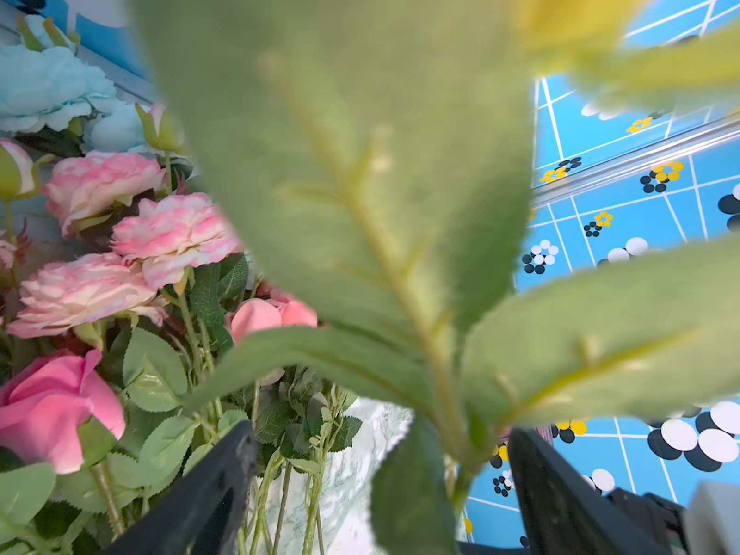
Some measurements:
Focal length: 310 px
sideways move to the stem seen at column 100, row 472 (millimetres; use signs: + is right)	-156
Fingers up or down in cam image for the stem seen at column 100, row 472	down
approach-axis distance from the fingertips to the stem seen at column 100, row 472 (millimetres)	44
